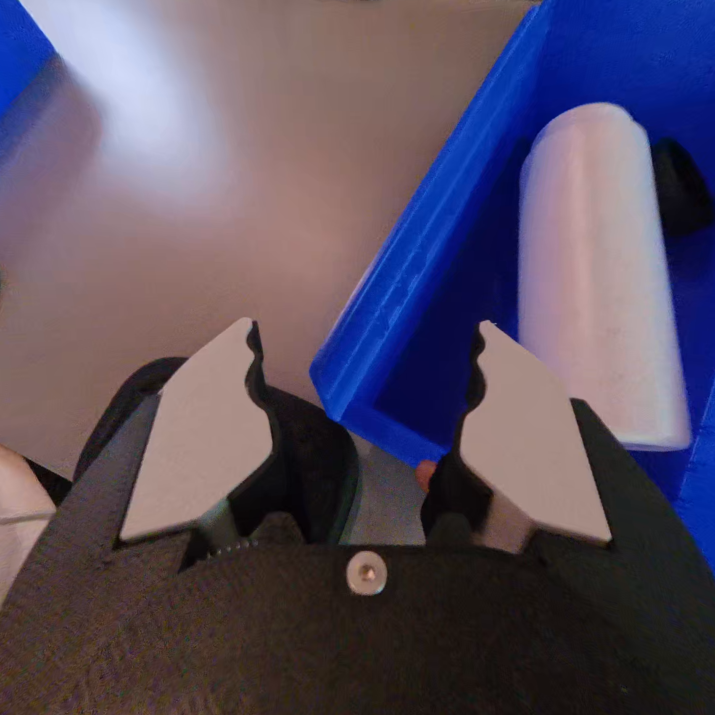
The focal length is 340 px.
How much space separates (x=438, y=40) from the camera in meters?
0.32

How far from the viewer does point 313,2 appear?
0.36 m

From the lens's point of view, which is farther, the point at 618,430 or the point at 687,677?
the point at 618,430

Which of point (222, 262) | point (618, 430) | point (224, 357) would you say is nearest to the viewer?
point (224, 357)

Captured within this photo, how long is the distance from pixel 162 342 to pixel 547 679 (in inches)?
11.60

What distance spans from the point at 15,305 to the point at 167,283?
5.49 inches

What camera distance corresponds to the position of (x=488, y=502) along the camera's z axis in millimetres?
67

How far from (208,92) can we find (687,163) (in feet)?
1.41

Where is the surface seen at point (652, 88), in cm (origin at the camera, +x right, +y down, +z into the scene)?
(19.4, -17.7, 20.8)

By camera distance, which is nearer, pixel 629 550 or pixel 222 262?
pixel 629 550

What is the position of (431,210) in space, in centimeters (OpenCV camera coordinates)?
(4.0, -7.9, 17.7)

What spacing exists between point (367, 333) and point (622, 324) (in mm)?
125

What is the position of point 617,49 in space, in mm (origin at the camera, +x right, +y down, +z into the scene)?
(165, -196, 201)

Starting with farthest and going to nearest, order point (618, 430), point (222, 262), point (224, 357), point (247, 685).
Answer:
point (222, 262) → point (618, 430) → point (224, 357) → point (247, 685)

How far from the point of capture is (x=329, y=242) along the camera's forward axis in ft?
0.91

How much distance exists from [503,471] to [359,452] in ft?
0.55

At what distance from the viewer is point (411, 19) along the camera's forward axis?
336 mm

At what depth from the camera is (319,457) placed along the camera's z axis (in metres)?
0.21

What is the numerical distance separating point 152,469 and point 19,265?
375mm

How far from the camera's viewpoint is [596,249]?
0.564ft

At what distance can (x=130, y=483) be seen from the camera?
69 millimetres

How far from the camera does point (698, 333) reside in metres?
0.22
